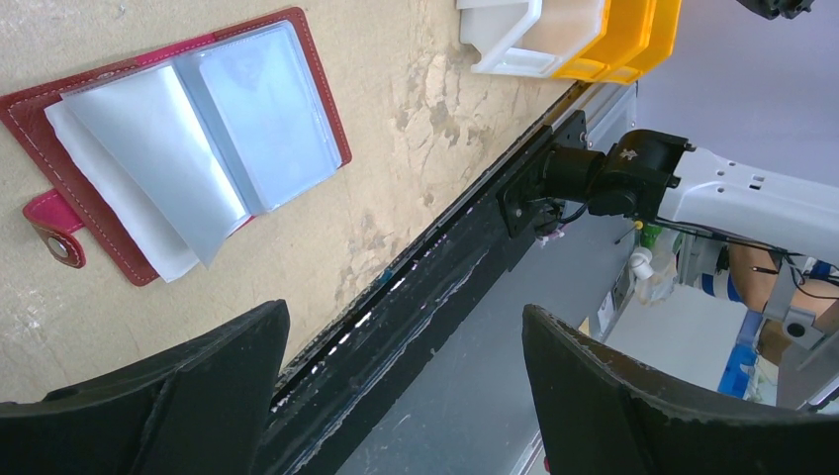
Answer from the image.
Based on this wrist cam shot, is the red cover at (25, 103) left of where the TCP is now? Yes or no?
Yes.
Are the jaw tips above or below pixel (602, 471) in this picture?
Above.
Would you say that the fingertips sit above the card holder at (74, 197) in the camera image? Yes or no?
No.
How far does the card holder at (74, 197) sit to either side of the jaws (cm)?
Left: 16.0 cm.
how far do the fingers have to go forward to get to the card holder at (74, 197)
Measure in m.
0.069 m.
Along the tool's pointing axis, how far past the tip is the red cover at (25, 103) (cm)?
8.5 cm.
